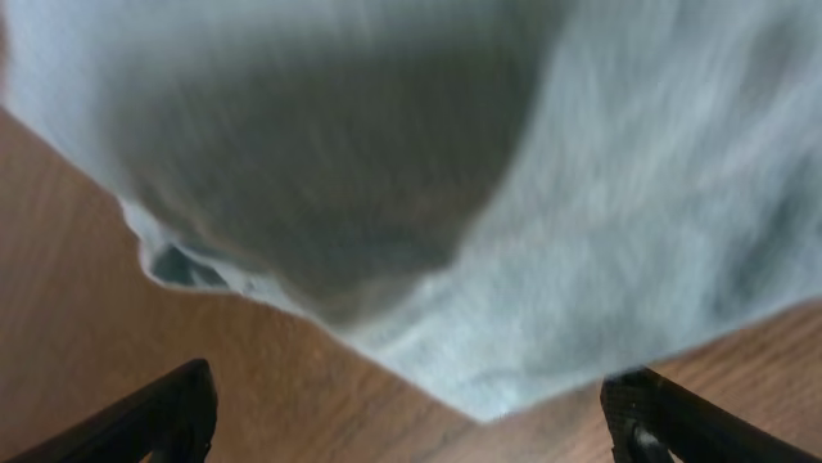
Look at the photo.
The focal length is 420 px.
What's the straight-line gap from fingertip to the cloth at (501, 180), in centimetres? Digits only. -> 5
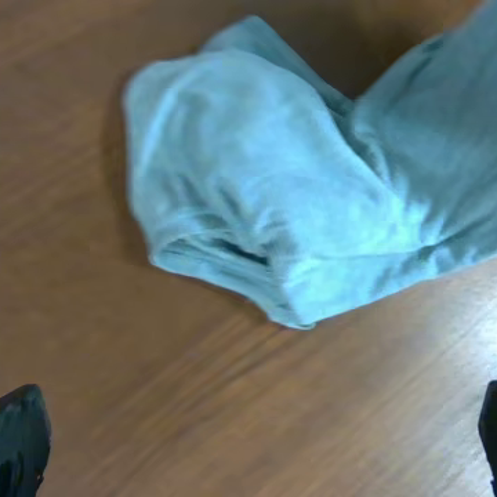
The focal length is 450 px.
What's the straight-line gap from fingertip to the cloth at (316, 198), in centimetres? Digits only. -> 18
